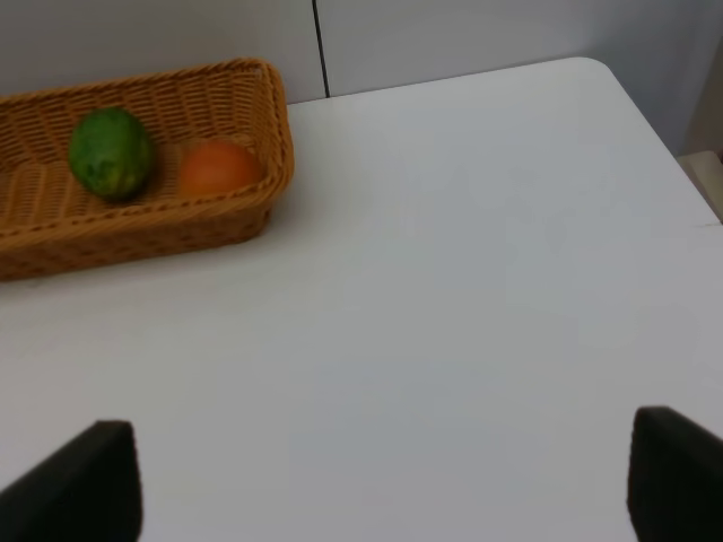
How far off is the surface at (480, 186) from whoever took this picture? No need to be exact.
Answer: 0.57 meters
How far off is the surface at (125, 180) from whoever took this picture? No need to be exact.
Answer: 0.55 meters
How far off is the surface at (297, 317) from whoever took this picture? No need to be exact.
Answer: 0.49 meters
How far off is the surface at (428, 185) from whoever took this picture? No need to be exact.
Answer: 0.57 meters
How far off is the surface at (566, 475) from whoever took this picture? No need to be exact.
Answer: 0.38 meters
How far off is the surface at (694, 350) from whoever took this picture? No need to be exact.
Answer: 0.43 meters
